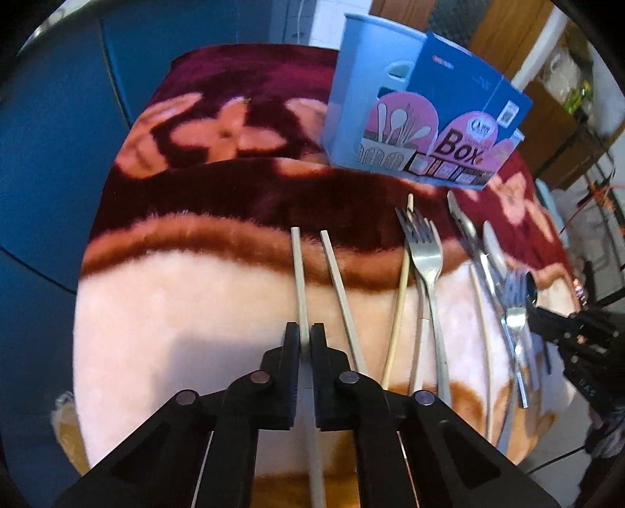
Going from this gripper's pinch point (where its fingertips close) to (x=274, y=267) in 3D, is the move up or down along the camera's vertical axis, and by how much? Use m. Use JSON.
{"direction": "up", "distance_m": 0.035}

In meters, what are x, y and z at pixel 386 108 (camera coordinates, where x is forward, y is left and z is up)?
(0.125, -0.051, 0.103)

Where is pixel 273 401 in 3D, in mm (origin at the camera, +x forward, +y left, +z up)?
(69, 11, -43)

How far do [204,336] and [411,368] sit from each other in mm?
120

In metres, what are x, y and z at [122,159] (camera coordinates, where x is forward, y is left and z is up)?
(0.160, 0.174, 0.101)

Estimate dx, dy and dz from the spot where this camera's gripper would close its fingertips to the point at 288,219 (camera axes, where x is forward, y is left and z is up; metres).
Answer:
(0.015, 0.012, 0.064)

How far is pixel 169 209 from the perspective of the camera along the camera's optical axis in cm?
13.8

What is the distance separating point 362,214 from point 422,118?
82 mm

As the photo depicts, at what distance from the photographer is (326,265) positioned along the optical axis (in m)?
0.139

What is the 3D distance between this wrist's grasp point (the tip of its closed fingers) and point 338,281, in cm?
3.2

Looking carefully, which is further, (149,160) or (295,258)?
(149,160)

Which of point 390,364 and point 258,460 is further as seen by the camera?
point 390,364

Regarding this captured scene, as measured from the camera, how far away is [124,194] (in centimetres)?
14.0

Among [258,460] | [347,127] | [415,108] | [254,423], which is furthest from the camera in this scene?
[347,127]

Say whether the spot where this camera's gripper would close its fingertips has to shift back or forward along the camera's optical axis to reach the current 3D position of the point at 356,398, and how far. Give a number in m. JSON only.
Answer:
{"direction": "back", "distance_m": 0.063}

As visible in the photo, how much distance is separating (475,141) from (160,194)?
0.791 ft

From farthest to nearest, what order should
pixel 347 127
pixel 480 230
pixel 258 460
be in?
pixel 480 230
pixel 347 127
pixel 258 460

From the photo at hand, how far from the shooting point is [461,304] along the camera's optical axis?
14.6 centimetres

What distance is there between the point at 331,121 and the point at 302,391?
0.191 metres

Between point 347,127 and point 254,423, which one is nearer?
point 254,423

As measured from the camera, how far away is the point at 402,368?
0.125 meters

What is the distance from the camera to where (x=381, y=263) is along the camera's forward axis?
0.145 metres

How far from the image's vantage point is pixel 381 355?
0.415 ft

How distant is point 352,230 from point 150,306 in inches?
5.18

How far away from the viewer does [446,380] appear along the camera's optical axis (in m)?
0.123

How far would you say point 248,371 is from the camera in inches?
4.47

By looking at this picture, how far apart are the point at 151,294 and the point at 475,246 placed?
0.233 m
